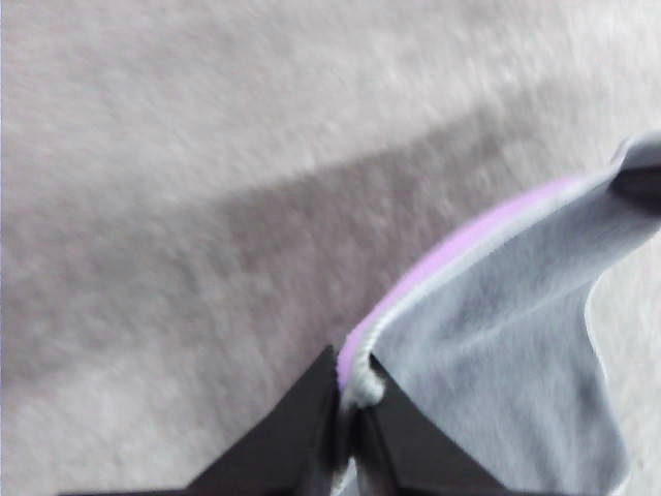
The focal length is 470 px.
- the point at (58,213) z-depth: 167 mm
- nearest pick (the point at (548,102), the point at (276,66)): the point at (276,66)
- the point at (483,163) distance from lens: 271 mm
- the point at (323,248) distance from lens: 215 mm
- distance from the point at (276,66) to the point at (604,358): 271 mm
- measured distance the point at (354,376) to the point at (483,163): 198 mm
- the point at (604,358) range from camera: 308 mm
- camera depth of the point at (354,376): 106 mm
